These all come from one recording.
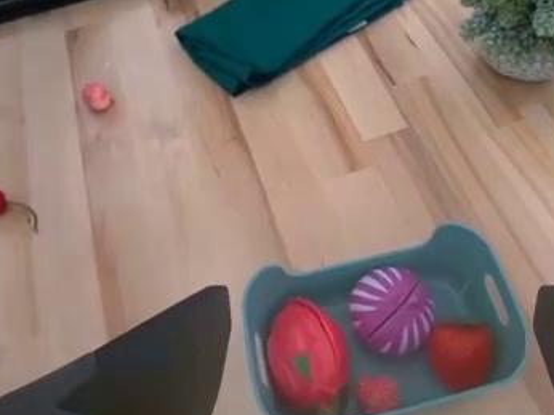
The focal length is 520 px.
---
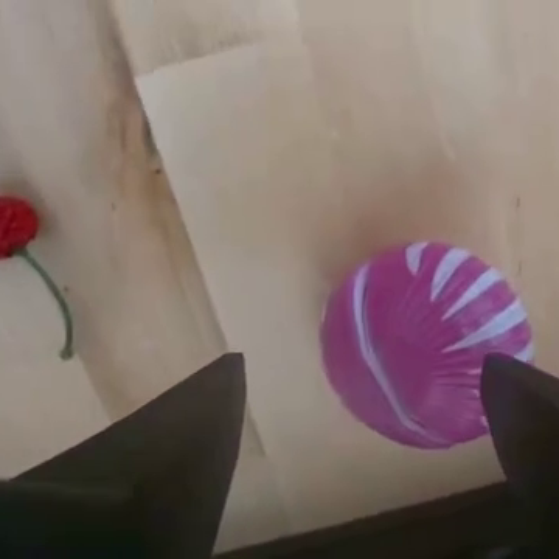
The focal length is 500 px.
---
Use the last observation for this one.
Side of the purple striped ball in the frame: right.
